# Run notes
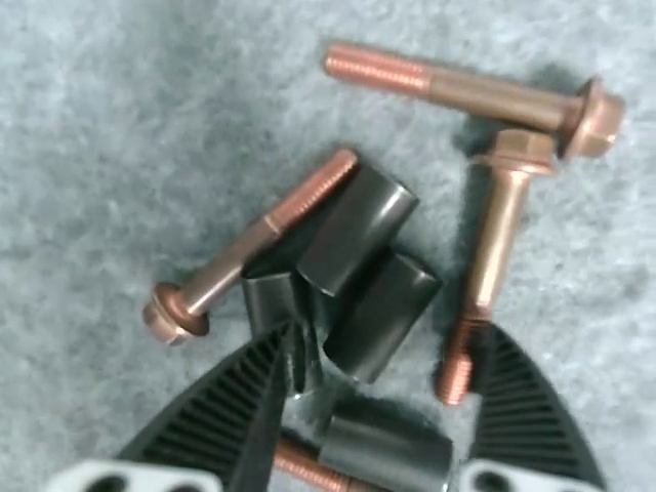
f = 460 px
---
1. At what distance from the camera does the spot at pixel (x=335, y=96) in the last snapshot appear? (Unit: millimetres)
That's 129 mm.
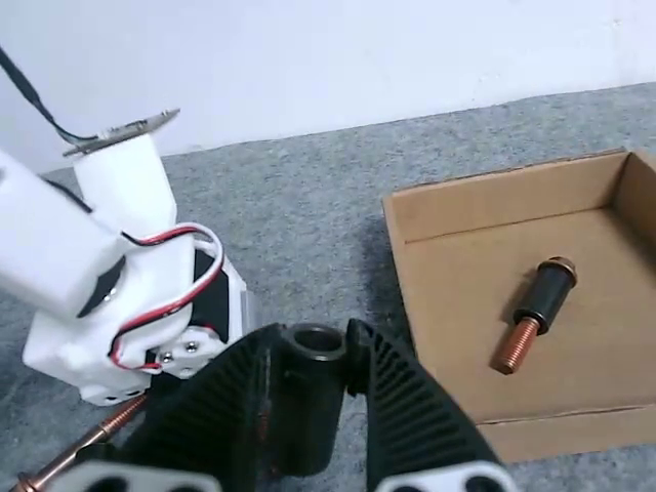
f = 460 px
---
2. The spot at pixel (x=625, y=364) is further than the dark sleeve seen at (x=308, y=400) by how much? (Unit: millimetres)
Around 94 mm deeper.
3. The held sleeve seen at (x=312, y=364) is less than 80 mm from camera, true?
Nope.
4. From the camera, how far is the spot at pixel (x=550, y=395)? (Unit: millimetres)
208 mm, roughly.
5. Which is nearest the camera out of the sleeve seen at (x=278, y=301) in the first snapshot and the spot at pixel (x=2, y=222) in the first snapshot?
The nearer one is the sleeve seen at (x=278, y=301) in the first snapshot.
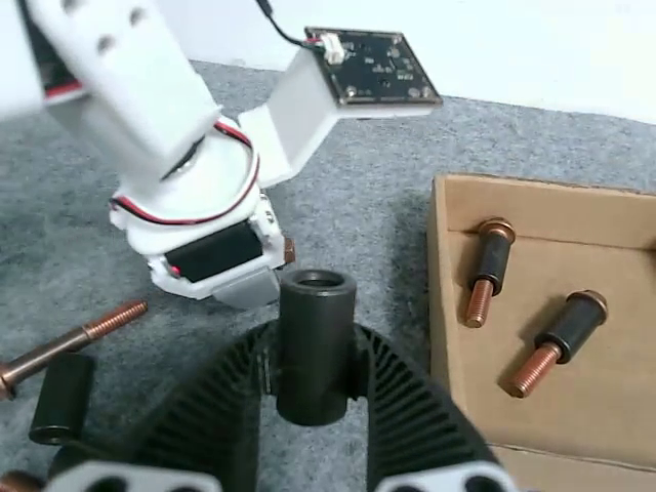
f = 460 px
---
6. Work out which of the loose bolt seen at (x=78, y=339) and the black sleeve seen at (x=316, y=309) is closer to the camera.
The black sleeve is closer.
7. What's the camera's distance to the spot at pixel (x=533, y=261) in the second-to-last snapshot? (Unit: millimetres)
Roughly 271 mm.
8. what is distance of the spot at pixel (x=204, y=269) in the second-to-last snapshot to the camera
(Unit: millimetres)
Its depth is about 171 mm.
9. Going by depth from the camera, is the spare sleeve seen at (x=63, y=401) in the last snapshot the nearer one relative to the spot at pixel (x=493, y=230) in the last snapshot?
Yep.
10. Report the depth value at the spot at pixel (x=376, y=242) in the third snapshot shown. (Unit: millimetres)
Depth: 277 mm.
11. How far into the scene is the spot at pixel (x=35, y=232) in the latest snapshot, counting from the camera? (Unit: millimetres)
About 269 mm.
